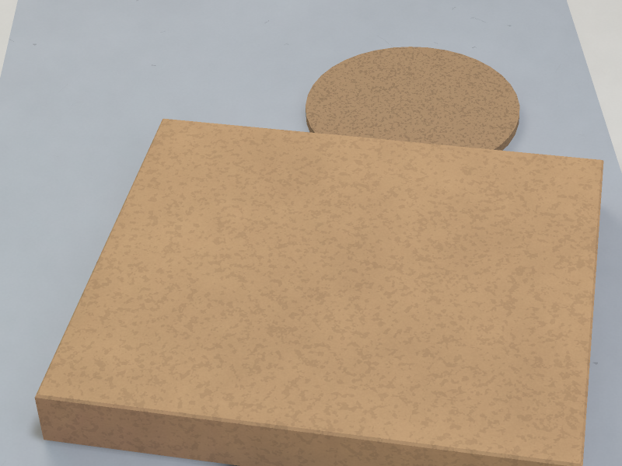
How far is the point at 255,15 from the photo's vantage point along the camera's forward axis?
672 millimetres

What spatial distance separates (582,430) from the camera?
0.45m

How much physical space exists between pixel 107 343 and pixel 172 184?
0.09 meters

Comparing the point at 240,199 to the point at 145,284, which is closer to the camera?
the point at 145,284

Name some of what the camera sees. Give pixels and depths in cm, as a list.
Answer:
- box [336,305]: 49.1 cm

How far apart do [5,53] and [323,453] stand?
0.28 meters

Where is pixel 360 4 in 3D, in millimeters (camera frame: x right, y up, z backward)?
(23, 106, -677)

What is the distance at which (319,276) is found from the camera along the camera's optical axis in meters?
0.50

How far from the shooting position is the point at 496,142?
0.59m

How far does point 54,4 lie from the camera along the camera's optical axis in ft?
2.24

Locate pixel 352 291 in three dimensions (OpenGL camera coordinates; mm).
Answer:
(14, -20, -496)

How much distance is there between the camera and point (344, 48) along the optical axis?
649 millimetres

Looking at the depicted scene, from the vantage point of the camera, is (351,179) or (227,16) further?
(227,16)

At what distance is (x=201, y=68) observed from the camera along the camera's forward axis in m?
0.64

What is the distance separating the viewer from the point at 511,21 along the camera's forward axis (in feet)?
2.17

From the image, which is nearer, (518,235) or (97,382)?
(97,382)

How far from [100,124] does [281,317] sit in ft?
0.53

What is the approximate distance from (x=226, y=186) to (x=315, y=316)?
0.08 m
